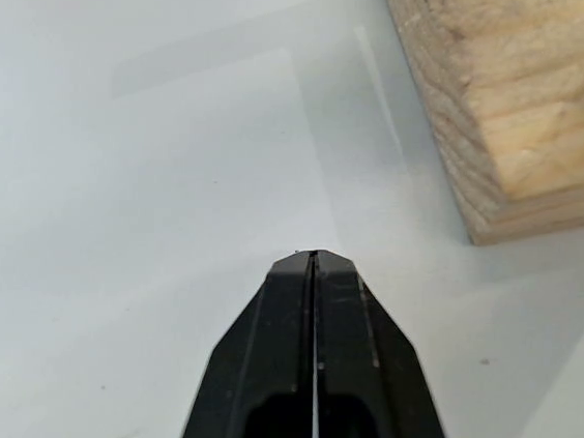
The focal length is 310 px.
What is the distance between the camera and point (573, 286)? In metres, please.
0.087 metres.
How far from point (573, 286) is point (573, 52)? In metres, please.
0.064 metres.
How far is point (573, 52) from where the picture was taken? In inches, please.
3.0 inches.
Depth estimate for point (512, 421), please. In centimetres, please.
7.7 centimetres.
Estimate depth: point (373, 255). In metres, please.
0.101 metres.
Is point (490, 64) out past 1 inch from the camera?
Yes.
